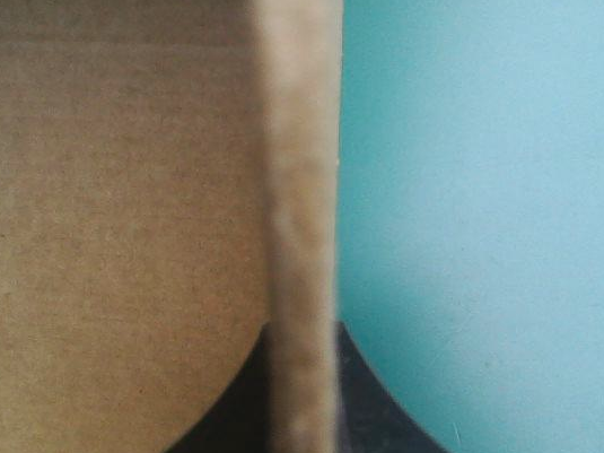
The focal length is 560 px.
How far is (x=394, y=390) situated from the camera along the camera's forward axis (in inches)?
11.98

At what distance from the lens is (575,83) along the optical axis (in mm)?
332

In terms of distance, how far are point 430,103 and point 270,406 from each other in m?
0.299

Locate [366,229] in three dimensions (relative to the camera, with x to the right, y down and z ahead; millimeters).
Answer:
(39, 2, 337)

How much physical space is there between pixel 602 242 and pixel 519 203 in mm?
45

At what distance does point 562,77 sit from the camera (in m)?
0.336

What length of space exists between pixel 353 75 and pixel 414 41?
1.80 inches

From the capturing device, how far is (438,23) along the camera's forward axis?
0.370 meters

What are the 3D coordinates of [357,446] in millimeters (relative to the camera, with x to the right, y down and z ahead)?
(7, 29, 75)

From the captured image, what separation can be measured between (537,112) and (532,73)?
0.087ft

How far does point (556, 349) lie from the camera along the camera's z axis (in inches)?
11.42

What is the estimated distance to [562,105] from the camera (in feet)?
1.082

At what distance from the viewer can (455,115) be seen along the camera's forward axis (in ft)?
1.131

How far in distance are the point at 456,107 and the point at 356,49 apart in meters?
0.082

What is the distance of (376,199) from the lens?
34.1cm

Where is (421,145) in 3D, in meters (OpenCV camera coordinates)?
(0.074, -0.050, 0.345)

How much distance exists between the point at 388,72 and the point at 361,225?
0.107 m

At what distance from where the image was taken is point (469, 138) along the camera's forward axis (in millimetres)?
338
